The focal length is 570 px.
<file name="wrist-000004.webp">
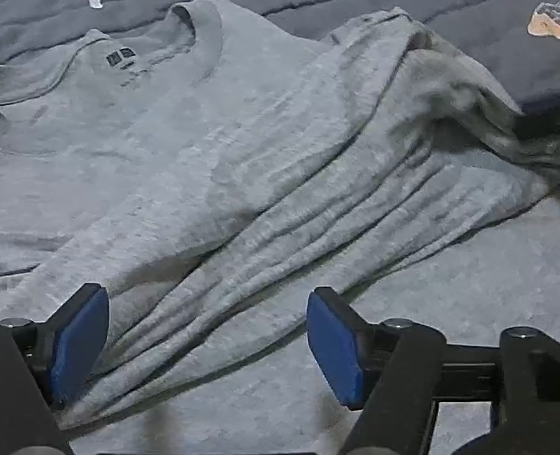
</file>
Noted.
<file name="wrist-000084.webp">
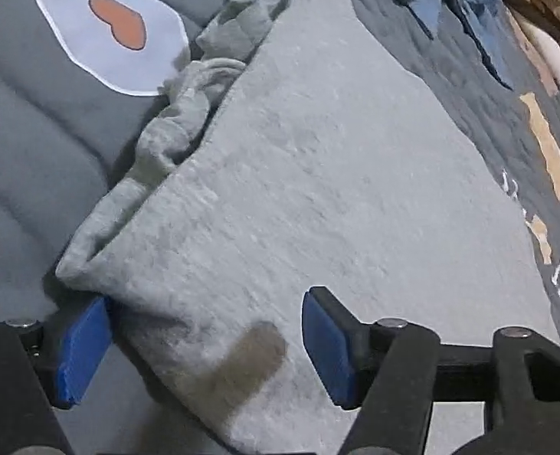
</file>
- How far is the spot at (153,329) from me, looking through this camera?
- about 15.1 centimetres
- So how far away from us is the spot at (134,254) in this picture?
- about 14.4 centimetres
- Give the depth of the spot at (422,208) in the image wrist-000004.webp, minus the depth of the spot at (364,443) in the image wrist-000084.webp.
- 20.6 centimetres
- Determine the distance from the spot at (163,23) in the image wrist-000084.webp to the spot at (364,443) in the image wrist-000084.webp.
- about 19.6 centimetres
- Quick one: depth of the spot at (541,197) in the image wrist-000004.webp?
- about 29.8 centimetres
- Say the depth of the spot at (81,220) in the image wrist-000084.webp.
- about 15.7 centimetres
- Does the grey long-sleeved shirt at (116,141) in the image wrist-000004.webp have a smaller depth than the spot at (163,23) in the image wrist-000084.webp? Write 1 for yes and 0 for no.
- 0
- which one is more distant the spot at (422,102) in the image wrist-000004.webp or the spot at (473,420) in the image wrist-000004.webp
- the spot at (422,102) in the image wrist-000004.webp
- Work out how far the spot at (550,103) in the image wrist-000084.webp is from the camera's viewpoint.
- about 120.5 centimetres
